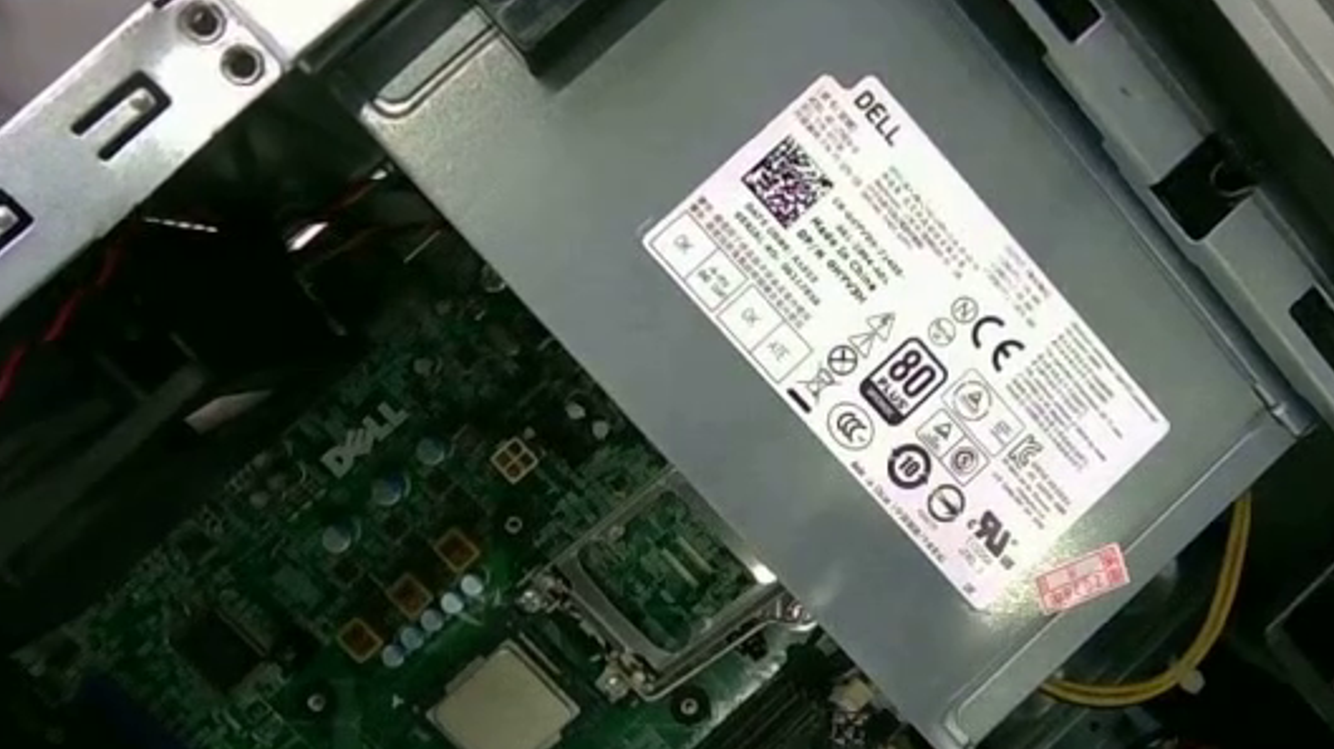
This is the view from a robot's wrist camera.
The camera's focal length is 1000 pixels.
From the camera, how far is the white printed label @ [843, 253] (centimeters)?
about 15.0 cm
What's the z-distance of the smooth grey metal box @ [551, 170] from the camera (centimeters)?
about 14.4 cm
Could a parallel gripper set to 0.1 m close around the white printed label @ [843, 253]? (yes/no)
yes
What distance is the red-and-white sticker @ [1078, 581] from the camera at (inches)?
about 6.2 in
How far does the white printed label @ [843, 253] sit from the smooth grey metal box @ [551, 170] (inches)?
about 1.8 in
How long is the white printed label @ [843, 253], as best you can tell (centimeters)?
about 7.7 cm
